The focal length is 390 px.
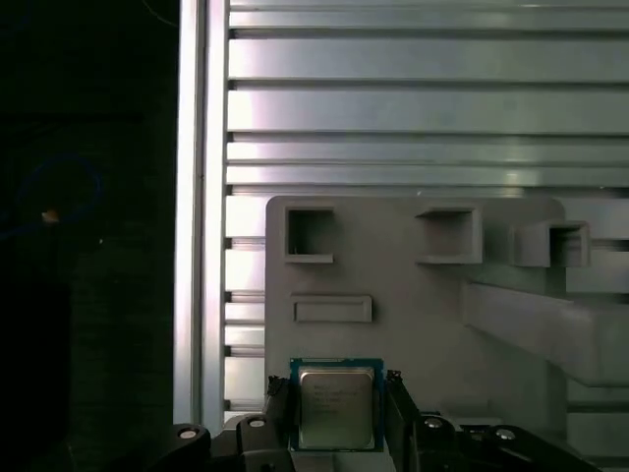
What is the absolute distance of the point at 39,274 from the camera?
1129 millimetres

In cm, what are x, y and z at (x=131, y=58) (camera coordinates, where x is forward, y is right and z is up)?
(114.7, -54.8, 54.3)

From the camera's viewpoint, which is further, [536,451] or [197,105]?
[197,105]

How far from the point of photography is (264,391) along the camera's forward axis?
0.282 m

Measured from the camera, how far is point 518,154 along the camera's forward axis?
0.288m

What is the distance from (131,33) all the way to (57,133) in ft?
1.210

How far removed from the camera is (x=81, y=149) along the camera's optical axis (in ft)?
3.753

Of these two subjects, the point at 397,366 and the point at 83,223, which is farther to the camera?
the point at 83,223

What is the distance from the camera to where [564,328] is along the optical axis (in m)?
0.152

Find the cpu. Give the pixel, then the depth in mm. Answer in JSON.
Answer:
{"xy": [336, 405], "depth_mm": 149}

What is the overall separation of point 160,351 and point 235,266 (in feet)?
3.165

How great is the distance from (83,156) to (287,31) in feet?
3.555

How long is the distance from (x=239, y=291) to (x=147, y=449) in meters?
0.197

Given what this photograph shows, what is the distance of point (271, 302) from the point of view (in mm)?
280

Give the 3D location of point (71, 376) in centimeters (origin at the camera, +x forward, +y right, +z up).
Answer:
(111.7, -70.8, -39.4)

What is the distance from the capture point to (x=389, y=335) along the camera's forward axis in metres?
0.278

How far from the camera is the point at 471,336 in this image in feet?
0.912

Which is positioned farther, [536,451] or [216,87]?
[216,87]
